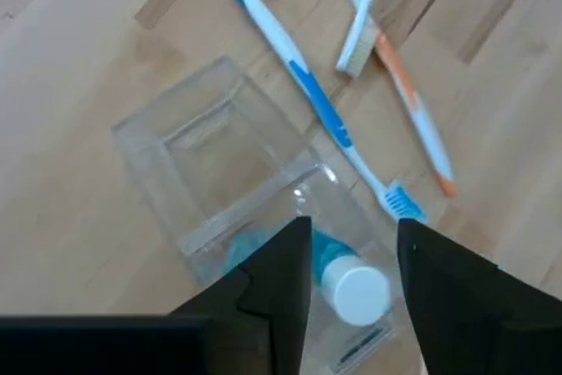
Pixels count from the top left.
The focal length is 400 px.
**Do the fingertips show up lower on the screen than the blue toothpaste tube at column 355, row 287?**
No.

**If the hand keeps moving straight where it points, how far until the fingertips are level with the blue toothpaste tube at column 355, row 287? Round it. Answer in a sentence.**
The approach-axis offset between the TCP and the blue toothpaste tube at column 355, row 287 is 1 in.

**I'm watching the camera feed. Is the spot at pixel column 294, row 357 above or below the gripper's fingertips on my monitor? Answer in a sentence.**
In the 2D image, the spot at pixel column 294, row 357 is below the gripper's fingertips.

